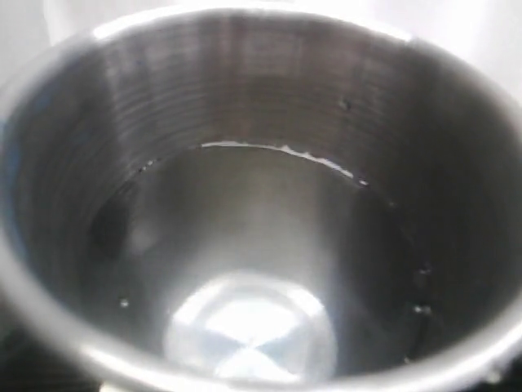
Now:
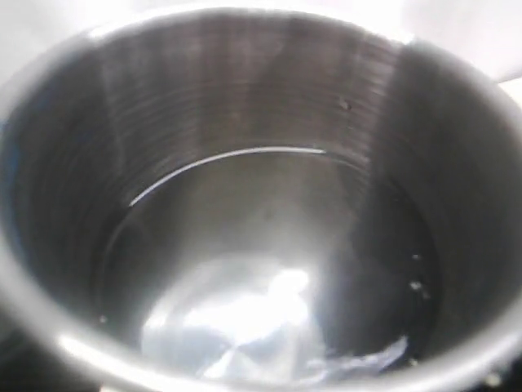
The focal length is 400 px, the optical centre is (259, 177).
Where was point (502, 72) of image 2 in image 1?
out of view
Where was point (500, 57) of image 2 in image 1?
out of view
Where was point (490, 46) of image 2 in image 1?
out of view
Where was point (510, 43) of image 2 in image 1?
out of view
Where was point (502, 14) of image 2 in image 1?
out of view
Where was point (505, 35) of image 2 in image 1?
out of view
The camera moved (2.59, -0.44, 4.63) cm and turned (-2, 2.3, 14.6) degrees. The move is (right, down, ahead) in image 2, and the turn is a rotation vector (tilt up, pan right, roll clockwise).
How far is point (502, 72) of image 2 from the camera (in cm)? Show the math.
Match in image 1: out of view, so can't triangulate
Depth by eye: about 50.7 cm
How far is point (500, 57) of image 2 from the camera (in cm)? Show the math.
Match in image 1: out of view, so can't triangulate
Depth by eye: about 49.2 cm
